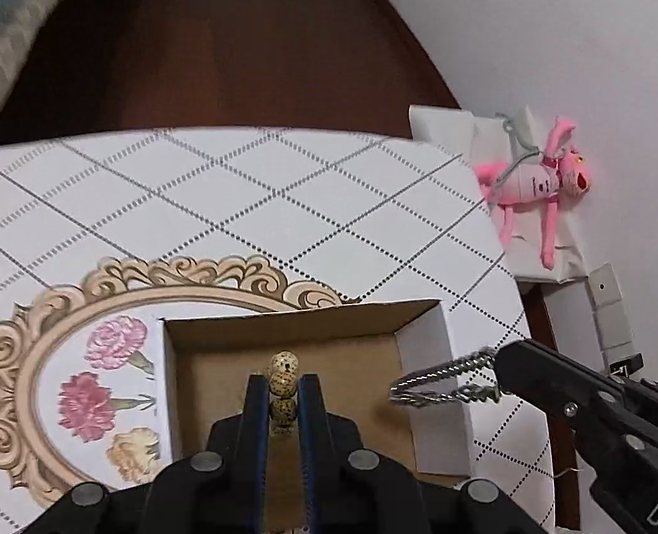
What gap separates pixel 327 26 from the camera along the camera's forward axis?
1265mm

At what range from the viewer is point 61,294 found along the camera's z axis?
0.239 meters

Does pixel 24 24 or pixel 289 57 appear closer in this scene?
pixel 24 24

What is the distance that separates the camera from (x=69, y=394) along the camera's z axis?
21.3 cm

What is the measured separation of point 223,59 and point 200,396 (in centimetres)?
109.4

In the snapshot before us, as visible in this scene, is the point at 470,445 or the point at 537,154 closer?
the point at 470,445

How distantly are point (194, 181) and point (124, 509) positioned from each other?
0.289 meters

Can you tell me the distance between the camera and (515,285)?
1.205 feet

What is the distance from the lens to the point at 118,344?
0.785 feet

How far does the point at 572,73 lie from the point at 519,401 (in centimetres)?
77.5

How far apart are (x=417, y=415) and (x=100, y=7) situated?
1603 mm

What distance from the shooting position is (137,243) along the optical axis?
0.274 meters

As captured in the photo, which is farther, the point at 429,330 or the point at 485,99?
the point at 485,99

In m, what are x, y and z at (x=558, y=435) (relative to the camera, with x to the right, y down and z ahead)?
(0.588, 0.405, 0.780)

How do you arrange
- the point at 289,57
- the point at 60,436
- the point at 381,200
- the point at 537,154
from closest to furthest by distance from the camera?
the point at 60,436
the point at 381,200
the point at 537,154
the point at 289,57

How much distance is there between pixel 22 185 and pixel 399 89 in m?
1.186

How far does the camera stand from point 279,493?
228 millimetres

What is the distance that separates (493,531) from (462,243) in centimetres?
33.6

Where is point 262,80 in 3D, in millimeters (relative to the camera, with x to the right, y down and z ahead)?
(-182, -550, 1029)

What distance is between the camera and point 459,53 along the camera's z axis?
1.047 metres

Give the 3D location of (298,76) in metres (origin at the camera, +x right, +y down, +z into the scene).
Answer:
(-0.080, -0.582, 1.079)

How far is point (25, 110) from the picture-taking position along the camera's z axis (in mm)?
764

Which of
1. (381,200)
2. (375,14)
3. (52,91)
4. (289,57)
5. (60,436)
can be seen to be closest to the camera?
(60,436)
